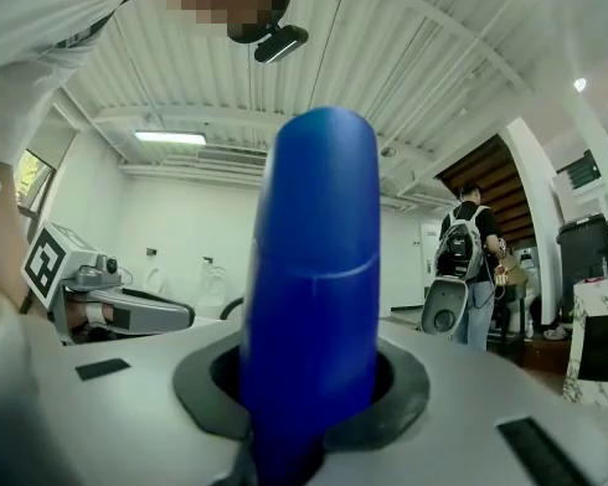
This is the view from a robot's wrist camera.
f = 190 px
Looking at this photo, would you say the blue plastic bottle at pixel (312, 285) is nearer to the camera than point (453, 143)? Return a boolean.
true
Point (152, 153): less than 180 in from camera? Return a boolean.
true
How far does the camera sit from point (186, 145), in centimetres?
261.5 cm
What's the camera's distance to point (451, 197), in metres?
3.372 m
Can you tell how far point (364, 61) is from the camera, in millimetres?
1224 mm
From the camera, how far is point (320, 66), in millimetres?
1338 mm
